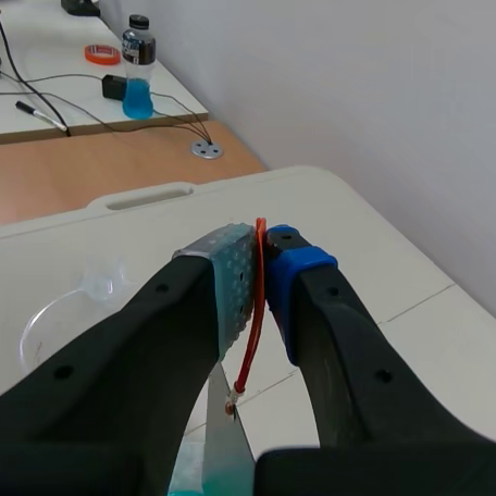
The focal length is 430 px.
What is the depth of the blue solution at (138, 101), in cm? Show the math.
Physical size: about 9.0 cm
Edge pixels: (138, 78), (138, 119)
Size in pixels = 119 - 78 = 41 px
Depth = focal length * physical size / size in pixels = 430 * 9.0 / 41 = 94.4 cm
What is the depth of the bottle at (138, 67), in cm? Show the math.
Physical size: about 22.3 cm
Edge pixels: (138, 14), (138, 118)
Size in pixels = 118 - 14 = 104 px
Depth = focal length * physical size / size in pixels = 430 * 22.3 / 104 = 92.2 cm
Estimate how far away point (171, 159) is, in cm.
92.7
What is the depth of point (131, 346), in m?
0.071
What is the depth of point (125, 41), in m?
0.888
